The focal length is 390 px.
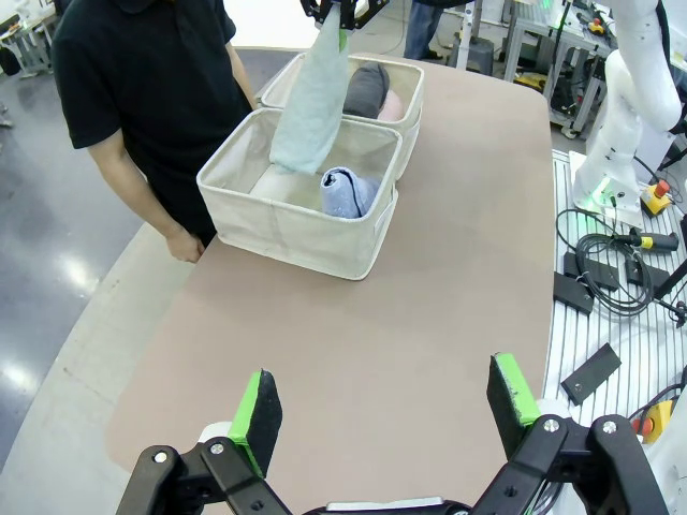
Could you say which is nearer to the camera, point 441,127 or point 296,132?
point 296,132

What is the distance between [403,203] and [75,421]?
1543 millimetres

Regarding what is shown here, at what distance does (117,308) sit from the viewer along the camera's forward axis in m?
1.565

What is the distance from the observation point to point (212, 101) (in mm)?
712

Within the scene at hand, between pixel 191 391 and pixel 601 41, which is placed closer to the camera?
pixel 191 391

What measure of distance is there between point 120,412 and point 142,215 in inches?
17.34

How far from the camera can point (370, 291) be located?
23.81 inches

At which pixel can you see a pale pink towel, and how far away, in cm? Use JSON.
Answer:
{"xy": [393, 104], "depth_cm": 78.5}

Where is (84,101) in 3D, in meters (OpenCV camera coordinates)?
(-0.445, -0.277, 0.529)

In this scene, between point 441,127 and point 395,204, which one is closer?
point 395,204

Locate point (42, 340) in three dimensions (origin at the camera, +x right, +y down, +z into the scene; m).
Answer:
(-1.465, 0.389, 1.480)

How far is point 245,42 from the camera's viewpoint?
117.6 cm

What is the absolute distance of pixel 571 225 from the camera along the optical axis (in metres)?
0.861

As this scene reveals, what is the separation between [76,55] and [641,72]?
103.7cm

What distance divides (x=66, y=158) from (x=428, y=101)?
8.695 ft

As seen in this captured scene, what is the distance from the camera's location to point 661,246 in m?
0.771

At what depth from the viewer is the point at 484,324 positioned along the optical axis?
0.567 meters

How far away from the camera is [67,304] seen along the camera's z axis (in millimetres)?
1596
